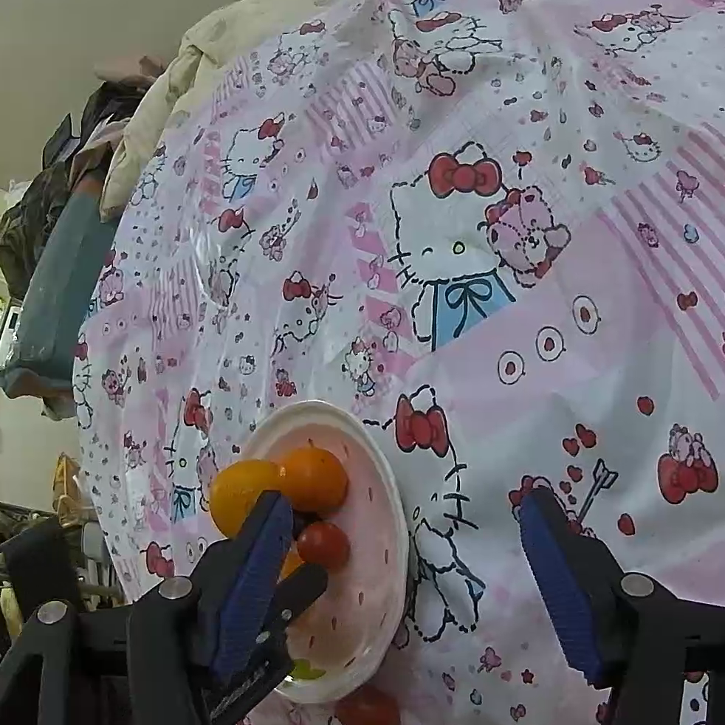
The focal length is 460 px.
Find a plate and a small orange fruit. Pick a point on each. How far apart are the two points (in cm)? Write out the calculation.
Plate: at (343, 635), depth ≈ 25.2 cm
Small orange fruit: at (314, 482), depth ≈ 26.5 cm
Gap across the image ≈ 9.9 cm
Depth gap = 26.5 - 25.2 = 1.3 cm
Straight-line distance = √(gap across the image² + depth gap²) = √(9.9² + 1.3²) = 10.0 cm
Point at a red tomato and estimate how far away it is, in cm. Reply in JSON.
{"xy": [323, 542], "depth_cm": 25.4}
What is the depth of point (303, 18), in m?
0.53
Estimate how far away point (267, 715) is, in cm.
27.1
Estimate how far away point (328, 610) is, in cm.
26.7
